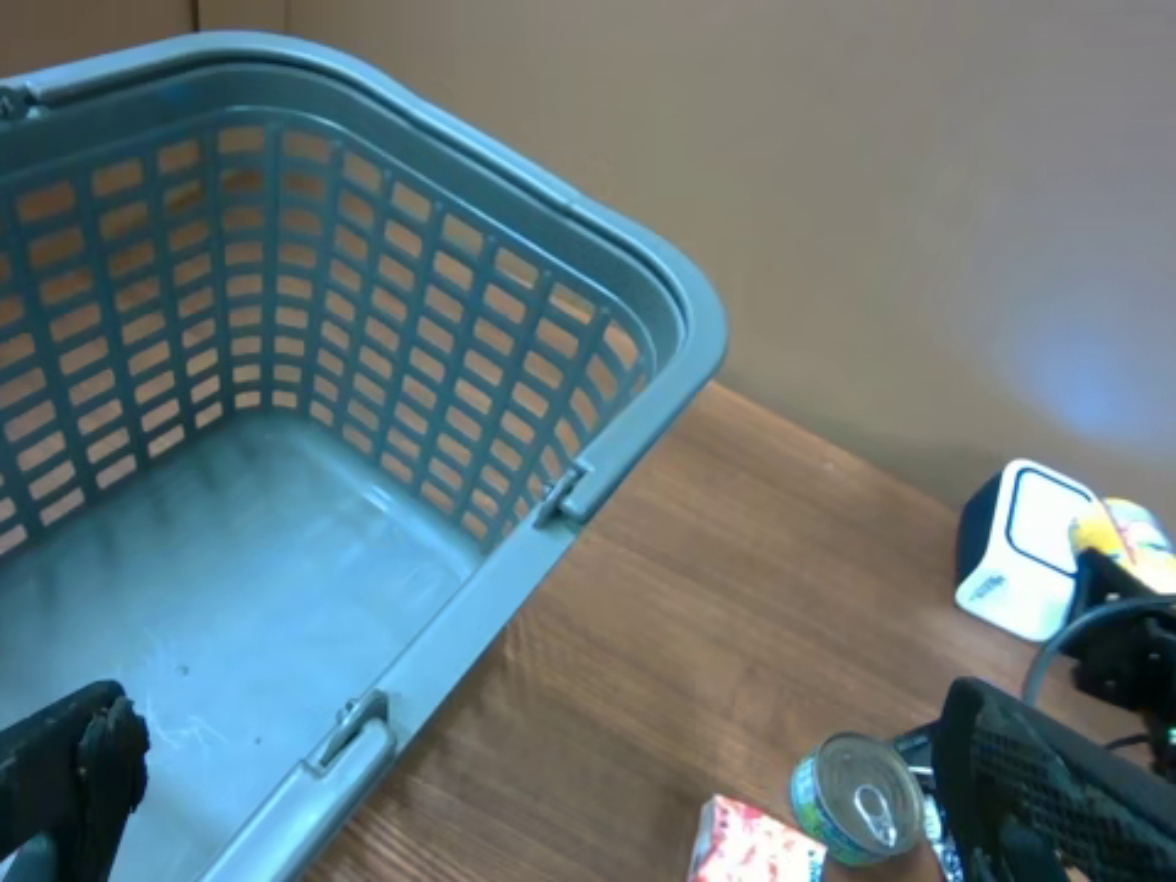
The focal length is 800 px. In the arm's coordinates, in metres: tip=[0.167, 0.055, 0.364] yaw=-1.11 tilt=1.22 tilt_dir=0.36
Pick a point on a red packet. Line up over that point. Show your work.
Red packet: at (753, 848)
Where the gripper would land: below the image
Error right in the image ≈ 0.222 m
Error up in the image ≈ 0.095 m
Image right, in the arm's axes = (cos(yaw), sin(yaw)) = (cos(-1.11), sin(-1.11)) = (0.445, -0.896)
Image up, in the arm's axes = (-sin(yaw), cos(yaw)) = (0.896, 0.445)
Move = error right · image right + error up · image up = 0.222 · (0.445, -0.896) + 0.095 · (0.896, 0.445) = (0.184, -0.157) m
Goal = tip + move = (0.167, 0.055) + (0.184, -0.157) = (0.351, -0.102) m
Distance to move = √(0.184² + (-0.157)²) = 0.242 m
Lined up before moving (within 0.02 m)? 0.242 ≥ 0.02, so no
